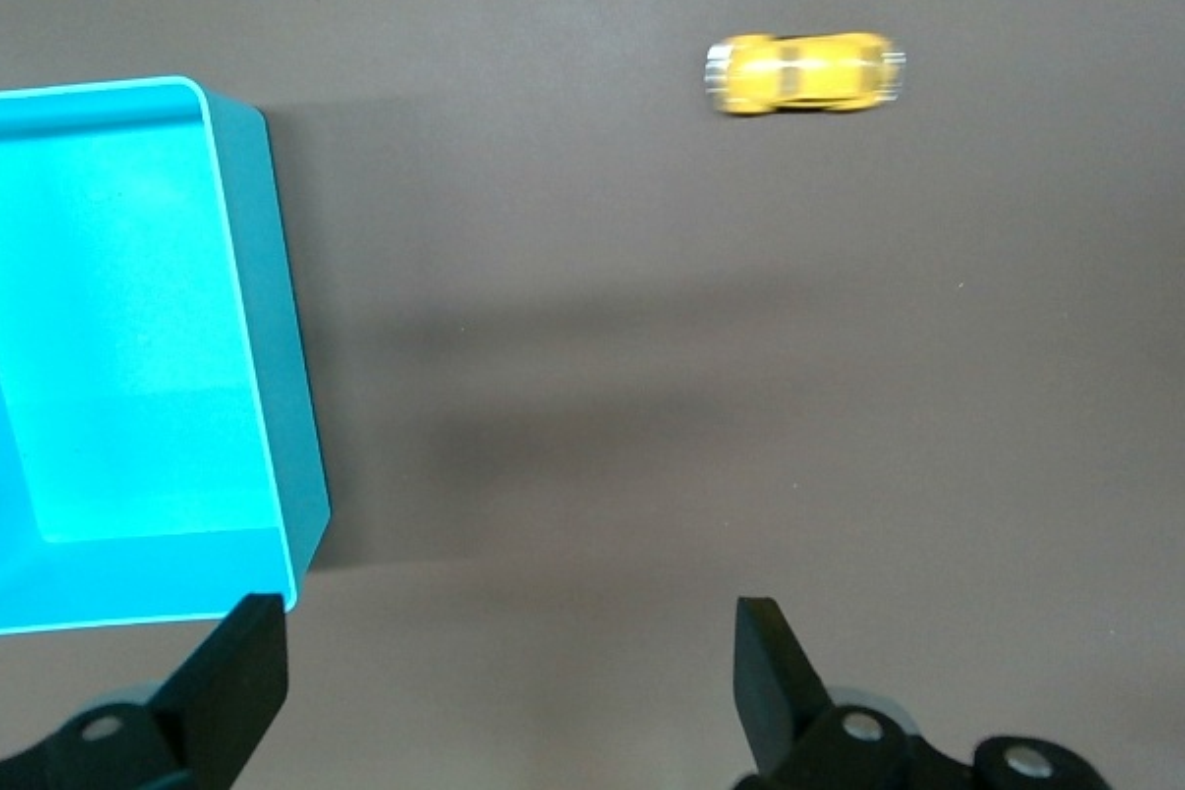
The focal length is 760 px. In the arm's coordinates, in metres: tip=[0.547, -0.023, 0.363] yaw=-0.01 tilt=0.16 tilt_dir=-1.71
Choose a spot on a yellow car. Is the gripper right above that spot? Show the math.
Yellow car: pixel (759, 73)
Where the gripper would land: (558, 282)
Offset right in the picture ≈ 0.132 m
Offset up in the picture ≈ 0.135 m
Picture right, in the arm's axes = (cos(yaw), sin(yaw)) = (cos(-0.01), sin(-0.01)) = (1.000, -0.010)
Picture up, in the arm's axes = (-sin(yaw), cos(yaw)) = (0.010, 1.000)
Move = offset right × picture right + offset up × picture up = 0.132 × (1.000, -0.010) + 0.135 × (0.010, 1.000) = (0.133, 0.134) m
Goal = tip + move = (0.547, -0.023) + (0.133, 0.134) = (0.680, 0.111) m
Length of the move = √(0.133² + 0.134²) = 0.189 m
Lined up (within 0.02 m)? 0.189 ≥ 0.02, so no
